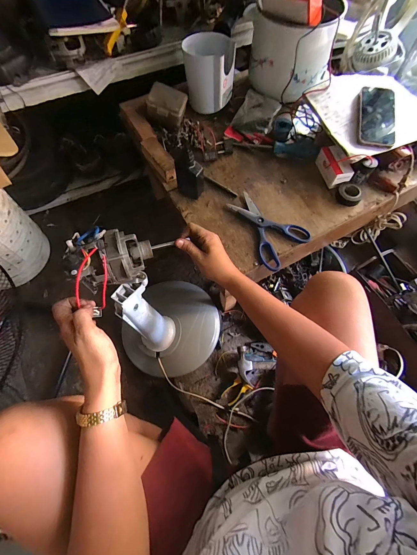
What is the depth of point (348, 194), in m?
0.576
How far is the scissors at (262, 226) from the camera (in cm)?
56.2
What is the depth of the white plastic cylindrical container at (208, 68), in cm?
65.3
